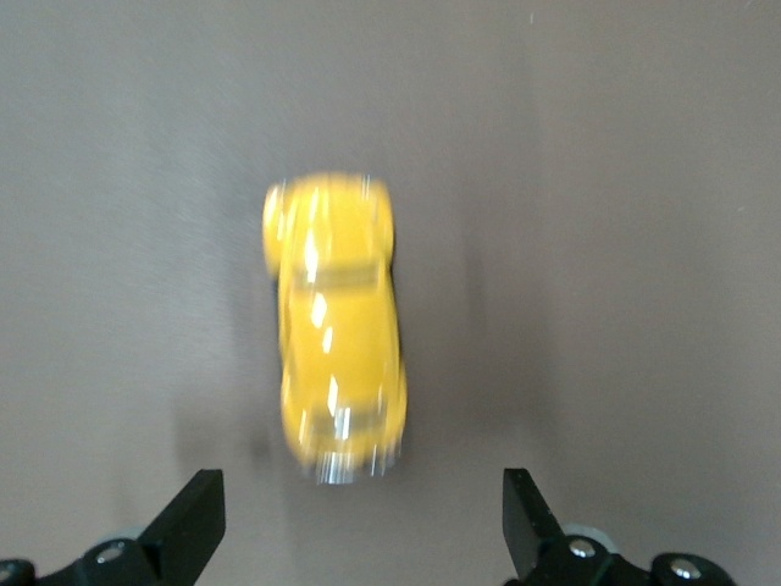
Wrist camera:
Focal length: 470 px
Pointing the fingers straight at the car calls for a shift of 0.3in to the left and 2.0in up.
